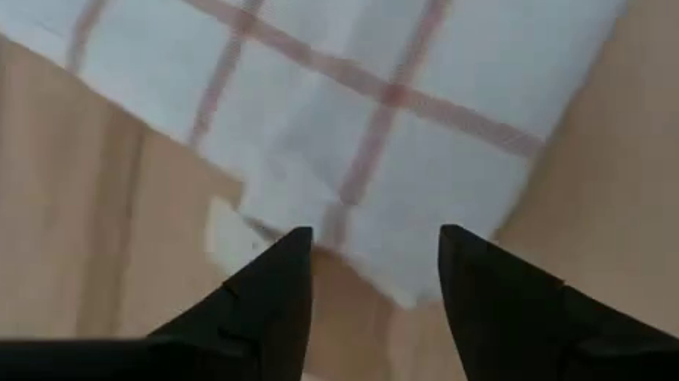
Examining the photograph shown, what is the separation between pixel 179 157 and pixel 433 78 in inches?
3.79

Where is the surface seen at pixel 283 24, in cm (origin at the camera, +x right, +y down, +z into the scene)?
(-1.9, -5.8, 16.2)

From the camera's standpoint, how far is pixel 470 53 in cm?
15.2

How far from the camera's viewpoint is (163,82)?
0.17m

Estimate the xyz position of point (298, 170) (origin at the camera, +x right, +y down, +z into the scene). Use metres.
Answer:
(-0.015, -0.007, 0.168)

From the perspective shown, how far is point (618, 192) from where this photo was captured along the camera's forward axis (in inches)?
5.88

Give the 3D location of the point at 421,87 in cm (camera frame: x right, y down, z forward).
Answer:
(2.7, -3.4, 15.6)

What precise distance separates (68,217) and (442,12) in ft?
0.53

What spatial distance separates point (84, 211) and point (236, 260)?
0.216 ft

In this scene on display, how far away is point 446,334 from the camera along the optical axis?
0.548 feet

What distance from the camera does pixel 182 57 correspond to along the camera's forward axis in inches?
6.72

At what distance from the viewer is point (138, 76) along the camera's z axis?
0.574 ft

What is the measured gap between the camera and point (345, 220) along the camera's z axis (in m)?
0.17

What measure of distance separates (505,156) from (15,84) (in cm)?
18.9

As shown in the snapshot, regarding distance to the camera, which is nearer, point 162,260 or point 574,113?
point 574,113

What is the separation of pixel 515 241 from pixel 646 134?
0.169 ft

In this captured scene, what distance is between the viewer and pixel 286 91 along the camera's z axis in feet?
0.54

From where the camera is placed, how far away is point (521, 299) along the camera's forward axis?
0.234ft

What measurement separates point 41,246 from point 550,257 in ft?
0.64
